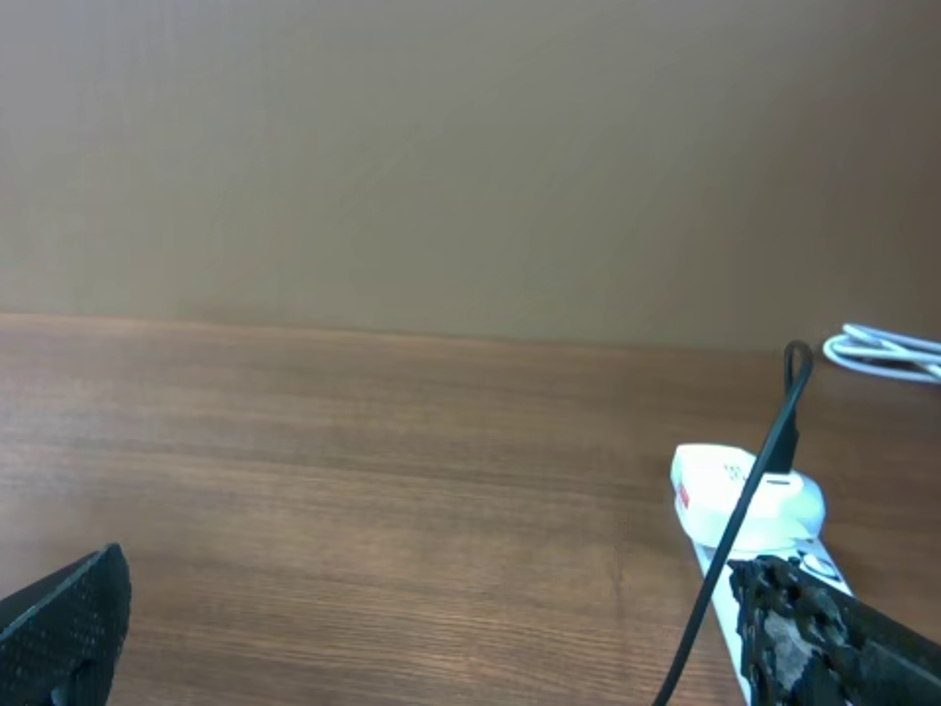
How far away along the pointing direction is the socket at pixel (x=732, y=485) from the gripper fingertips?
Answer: approximately 0.204 meters
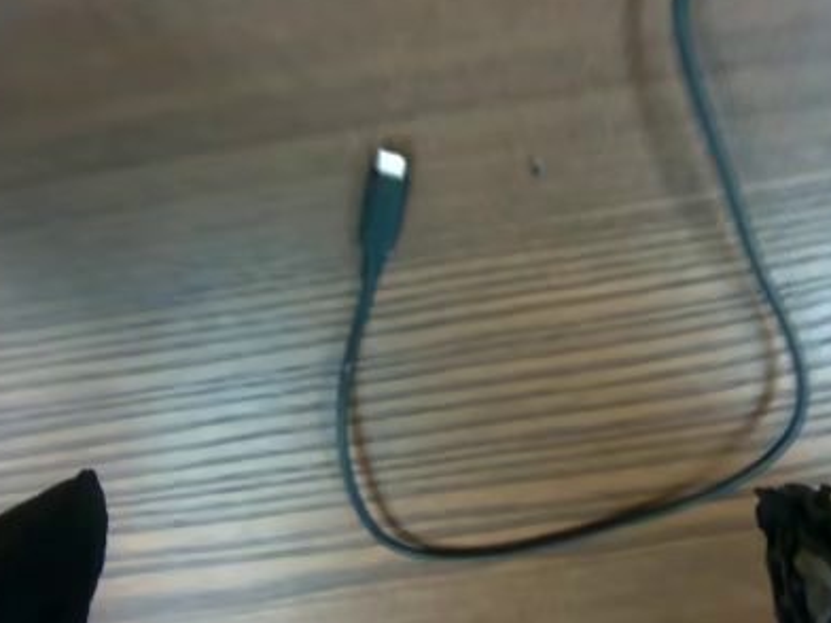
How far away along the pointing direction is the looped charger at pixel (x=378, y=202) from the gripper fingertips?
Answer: approximately 0.119 meters
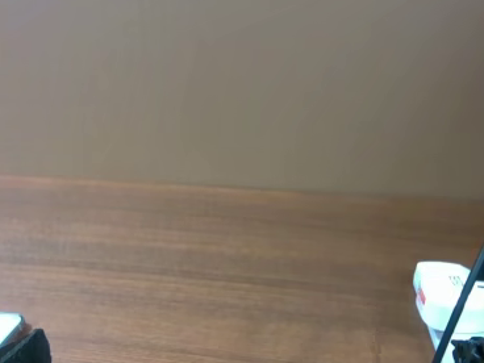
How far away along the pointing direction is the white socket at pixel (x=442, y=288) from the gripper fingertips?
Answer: approximately 0.208 meters
